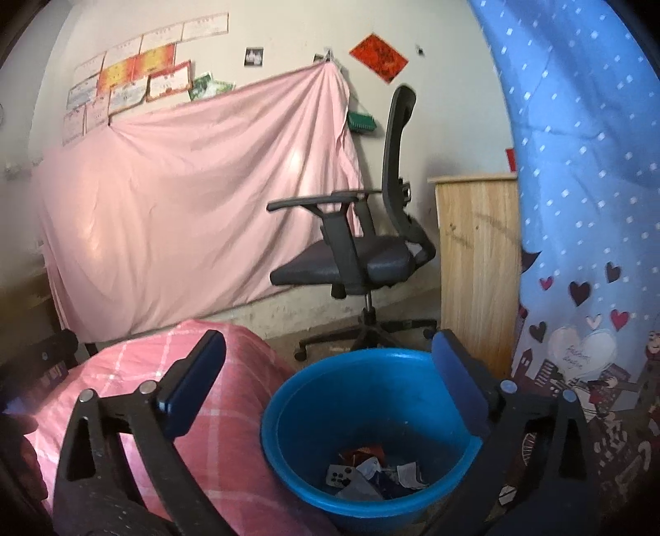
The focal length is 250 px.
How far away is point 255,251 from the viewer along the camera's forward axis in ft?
3.820

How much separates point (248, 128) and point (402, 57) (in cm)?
114.0

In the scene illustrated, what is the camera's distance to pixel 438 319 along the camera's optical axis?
1.202 meters

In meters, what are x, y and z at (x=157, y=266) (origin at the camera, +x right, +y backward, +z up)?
(-0.827, -1.052, -0.018)

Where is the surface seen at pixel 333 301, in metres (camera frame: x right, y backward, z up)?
(0.043, -1.391, -0.211)

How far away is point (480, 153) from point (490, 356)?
5.141 ft

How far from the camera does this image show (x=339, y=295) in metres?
0.932

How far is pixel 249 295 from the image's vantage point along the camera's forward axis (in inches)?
47.92

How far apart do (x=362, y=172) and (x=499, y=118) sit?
147.8 cm

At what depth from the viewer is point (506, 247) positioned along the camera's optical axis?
465 millimetres

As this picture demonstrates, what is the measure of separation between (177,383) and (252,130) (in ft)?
4.100

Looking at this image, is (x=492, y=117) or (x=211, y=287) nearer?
(x=211, y=287)

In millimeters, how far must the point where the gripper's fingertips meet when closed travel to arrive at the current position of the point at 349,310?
1328

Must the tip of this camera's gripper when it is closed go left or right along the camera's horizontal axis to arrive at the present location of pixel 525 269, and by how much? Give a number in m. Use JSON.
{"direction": "right", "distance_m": 0.244}

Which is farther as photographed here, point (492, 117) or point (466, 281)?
point (492, 117)

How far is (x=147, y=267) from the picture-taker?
103.6 centimetres

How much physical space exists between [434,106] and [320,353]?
64.43 inches

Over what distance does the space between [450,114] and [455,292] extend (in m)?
1.392

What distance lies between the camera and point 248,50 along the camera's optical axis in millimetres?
982

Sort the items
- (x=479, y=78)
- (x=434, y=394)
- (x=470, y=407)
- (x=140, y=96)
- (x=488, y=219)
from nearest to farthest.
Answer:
(x=470, y=407) → (x=434, y=394) → (x=488, y=219) → (x=140, y=96) → (x=479, y=78)

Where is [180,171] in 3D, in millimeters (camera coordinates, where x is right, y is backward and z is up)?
(-689, -1009, 436)

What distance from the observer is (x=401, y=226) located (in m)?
0.627

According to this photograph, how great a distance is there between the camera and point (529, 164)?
204 millimetres

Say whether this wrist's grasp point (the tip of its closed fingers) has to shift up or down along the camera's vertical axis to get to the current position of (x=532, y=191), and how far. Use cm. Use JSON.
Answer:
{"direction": "up", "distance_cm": 11.9}

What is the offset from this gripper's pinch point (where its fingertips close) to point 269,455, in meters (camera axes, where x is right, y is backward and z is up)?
(-0.057, -0.064, -0.154)

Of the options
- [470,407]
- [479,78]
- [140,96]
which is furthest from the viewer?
[479,78]

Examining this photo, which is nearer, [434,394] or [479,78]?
[434,394]
